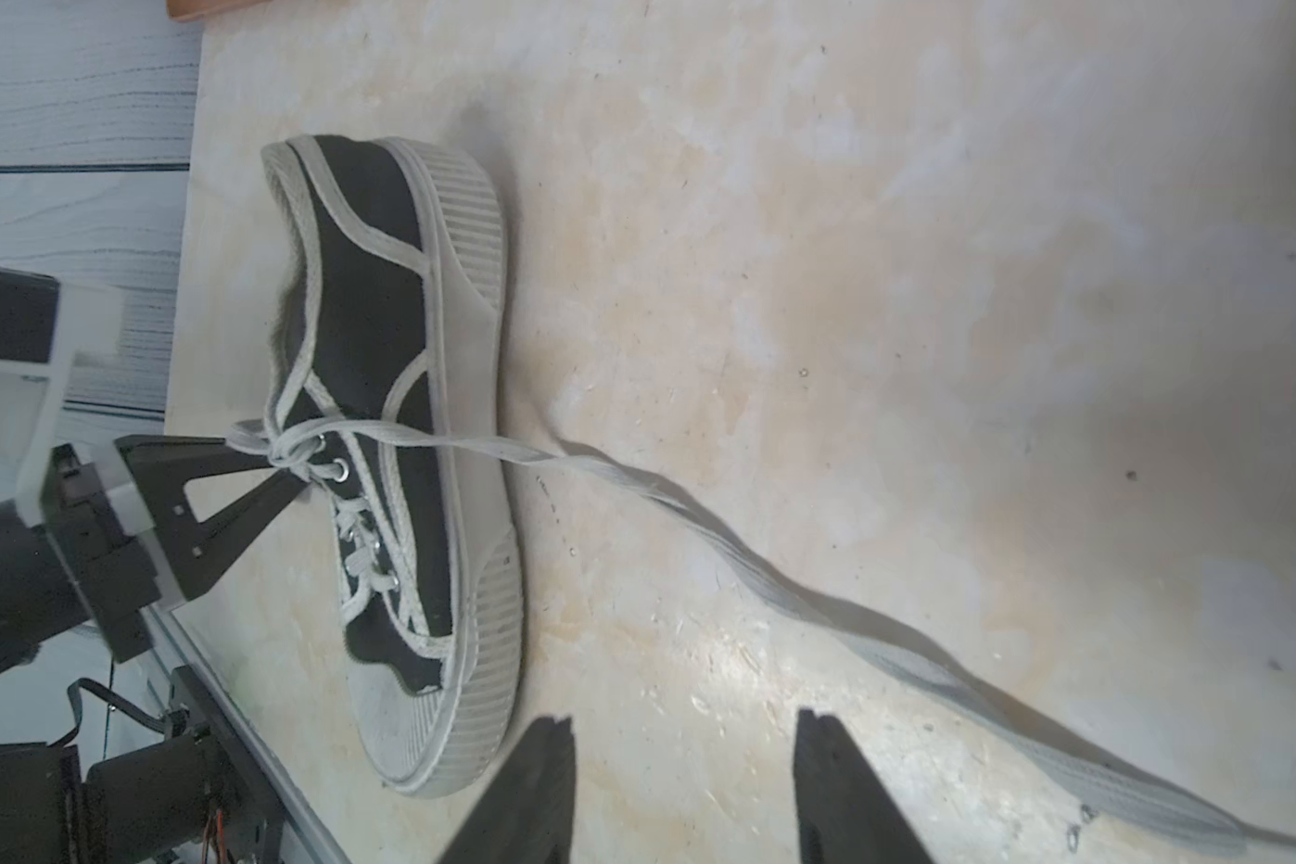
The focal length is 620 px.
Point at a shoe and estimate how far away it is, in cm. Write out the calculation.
Position in the image: (386, 342)
Endpoints: (292, 470), (496, 459)
Apparent size = sqrt((496 - 292)^2 + (470 - 459)^2) = 204 px
Physical size ≈ 7.8 cm
Depth = focal length * physical size / apparent size = 620 * 7.8 / 204 = 23.7 cm
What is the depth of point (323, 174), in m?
0.228
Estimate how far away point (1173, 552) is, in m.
0.129
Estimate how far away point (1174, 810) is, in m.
0.127
